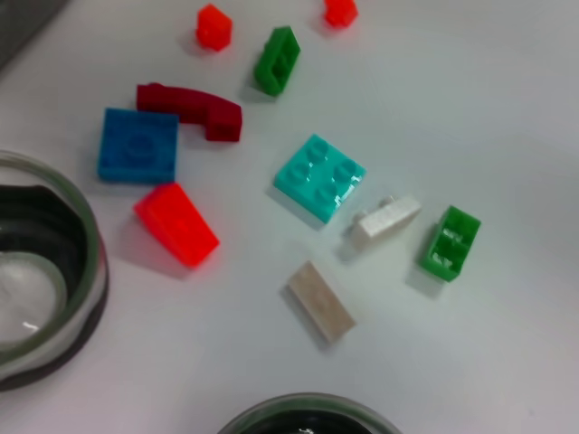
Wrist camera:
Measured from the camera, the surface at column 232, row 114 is 10 in away.
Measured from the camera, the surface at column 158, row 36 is 11 in away.
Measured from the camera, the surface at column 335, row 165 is 10 in away.
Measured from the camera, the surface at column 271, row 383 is 9 in away.
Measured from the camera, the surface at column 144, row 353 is 9 in away.
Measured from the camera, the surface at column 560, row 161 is 12 in away.
